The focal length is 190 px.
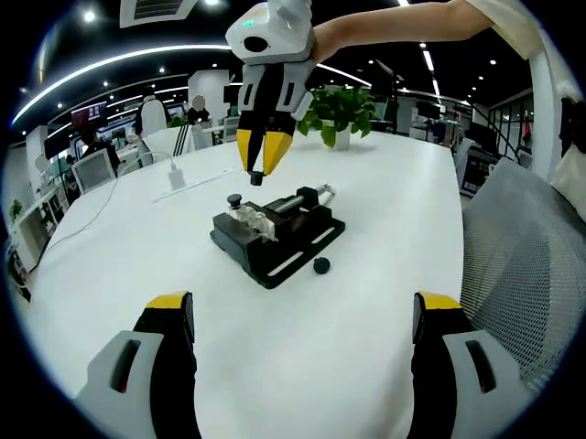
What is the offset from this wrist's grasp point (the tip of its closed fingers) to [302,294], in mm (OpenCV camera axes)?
(-1, 21, 65)

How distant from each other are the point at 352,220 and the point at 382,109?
206.4 cm

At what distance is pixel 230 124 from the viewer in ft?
9.931

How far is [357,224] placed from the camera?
292 mm

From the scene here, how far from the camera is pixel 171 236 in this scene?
26.2 cm

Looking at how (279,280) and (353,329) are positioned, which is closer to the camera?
(353,329)

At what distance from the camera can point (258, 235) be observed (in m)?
0.196

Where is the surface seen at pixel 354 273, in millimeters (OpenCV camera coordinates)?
(61, 67, 203)

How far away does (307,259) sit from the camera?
8.67 inches

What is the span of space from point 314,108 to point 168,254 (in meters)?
0.734

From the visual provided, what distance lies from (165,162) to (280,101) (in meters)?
0.948

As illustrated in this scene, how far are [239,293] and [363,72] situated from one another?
20.268 ft

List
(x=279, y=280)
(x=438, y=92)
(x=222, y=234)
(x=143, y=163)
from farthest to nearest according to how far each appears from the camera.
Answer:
(x=438, y=92) > (x=143, y=163) > (x=222, y=234) > (x=279, y=280)

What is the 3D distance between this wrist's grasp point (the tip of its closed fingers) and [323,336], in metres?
0.053

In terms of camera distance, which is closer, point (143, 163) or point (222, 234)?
point (222, 234)

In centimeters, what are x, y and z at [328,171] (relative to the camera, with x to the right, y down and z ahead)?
(7.9, -11.9, 53.3)

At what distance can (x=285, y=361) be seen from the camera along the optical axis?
0.118 meters

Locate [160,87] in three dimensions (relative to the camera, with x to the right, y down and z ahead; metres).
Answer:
(-4.116, -3.738, 3.679)

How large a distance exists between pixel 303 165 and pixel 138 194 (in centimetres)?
52.9

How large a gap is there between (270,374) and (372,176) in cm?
50.6

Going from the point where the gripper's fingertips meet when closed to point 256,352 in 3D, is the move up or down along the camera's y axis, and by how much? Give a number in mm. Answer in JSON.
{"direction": "down", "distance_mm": 53}

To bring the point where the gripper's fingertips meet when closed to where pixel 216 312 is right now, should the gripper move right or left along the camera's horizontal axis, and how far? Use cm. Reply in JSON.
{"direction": "left", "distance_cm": 8.3}

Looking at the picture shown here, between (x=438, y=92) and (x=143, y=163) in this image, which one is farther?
(x=438, y=92)

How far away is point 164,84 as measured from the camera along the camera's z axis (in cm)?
366.4

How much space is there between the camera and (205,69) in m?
3.898

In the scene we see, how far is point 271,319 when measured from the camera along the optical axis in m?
0.154

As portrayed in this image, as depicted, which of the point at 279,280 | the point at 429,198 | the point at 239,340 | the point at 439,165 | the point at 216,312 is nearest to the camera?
the point at 239,340
